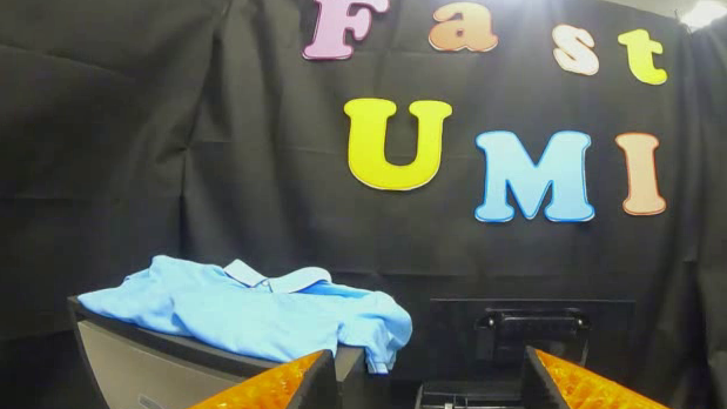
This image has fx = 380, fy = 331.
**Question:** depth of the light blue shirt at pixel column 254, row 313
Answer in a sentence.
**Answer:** I'd estimate 400 millimetres.

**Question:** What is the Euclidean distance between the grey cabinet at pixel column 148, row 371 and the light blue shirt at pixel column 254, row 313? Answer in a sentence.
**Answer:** That's roughly 160 millimetres.

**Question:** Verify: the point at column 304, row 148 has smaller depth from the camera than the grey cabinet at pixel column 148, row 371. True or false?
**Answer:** false

